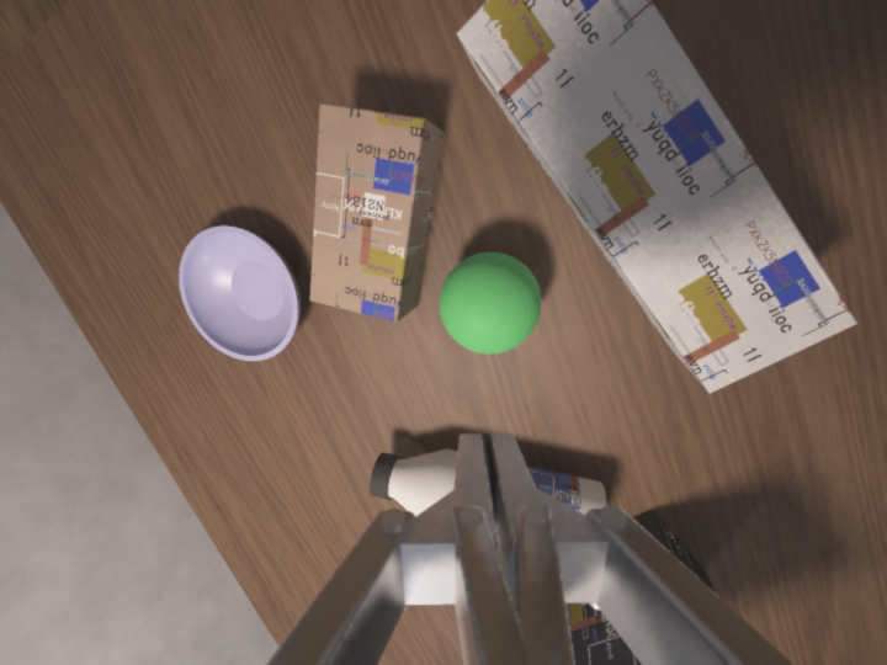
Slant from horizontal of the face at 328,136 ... 0 deg
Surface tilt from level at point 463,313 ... 21 deg
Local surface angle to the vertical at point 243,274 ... 90 deg
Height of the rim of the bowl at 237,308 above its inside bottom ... 2.1 cm
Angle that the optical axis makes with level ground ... 67 deg
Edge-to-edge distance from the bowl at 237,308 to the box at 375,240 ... 2.2 cm
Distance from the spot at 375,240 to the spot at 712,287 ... 15.9 cm
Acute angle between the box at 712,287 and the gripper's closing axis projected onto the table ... 52 deg
